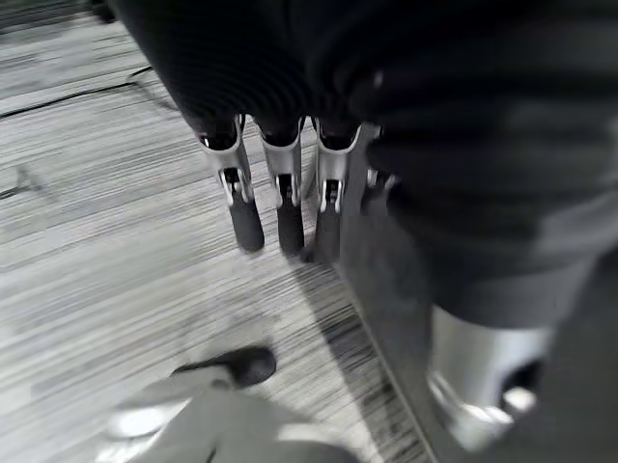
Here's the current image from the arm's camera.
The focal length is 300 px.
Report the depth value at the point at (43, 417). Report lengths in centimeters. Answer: I'd say 47.9 cm.
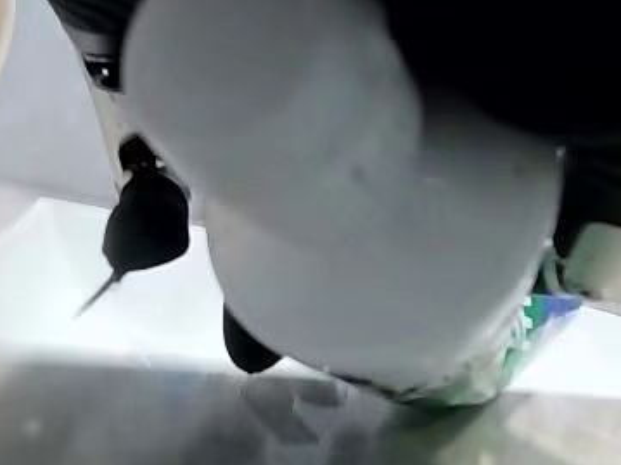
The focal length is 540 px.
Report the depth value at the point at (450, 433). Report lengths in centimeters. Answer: I'd say 13.6 cm.
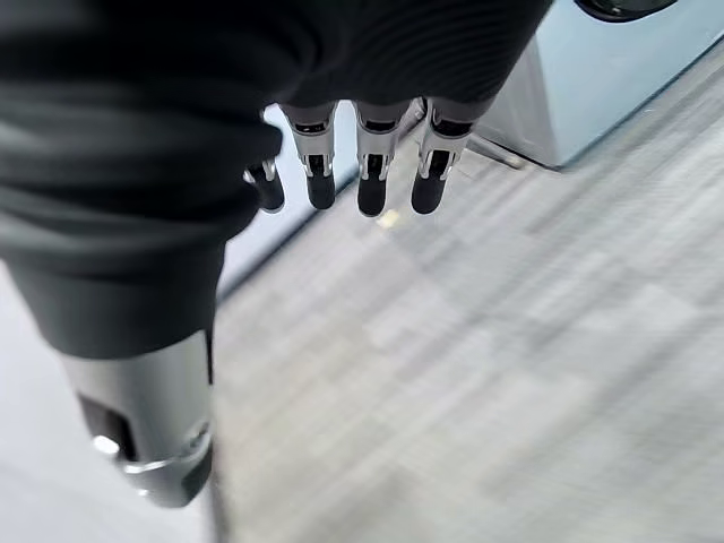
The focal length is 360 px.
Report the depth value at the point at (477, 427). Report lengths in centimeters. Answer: I'd say 62.3 cm.
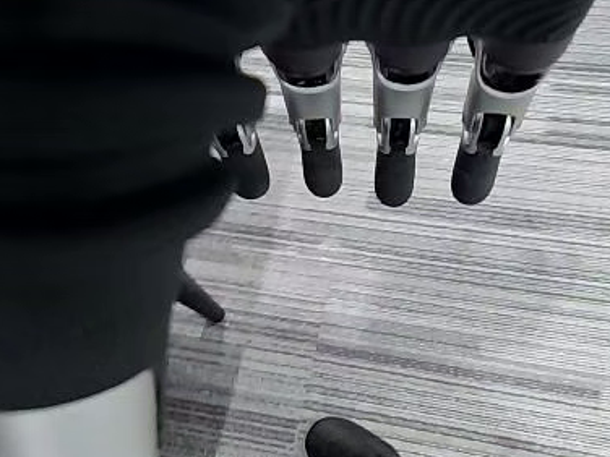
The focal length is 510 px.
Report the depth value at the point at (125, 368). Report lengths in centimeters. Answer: I'd say 7.0 cm.
